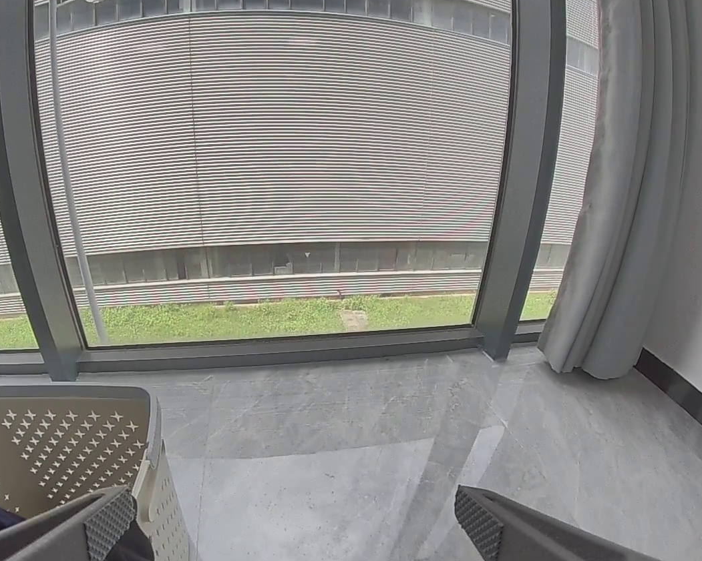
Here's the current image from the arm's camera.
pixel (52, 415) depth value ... 385 mm
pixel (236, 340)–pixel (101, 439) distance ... 685 mm
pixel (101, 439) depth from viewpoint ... 422 mm
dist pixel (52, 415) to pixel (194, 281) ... 641 mm
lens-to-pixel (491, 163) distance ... 1121 mm
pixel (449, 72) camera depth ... 974 mm
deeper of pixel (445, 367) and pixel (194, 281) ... pixel (445, 367)
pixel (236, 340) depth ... 1104 mm
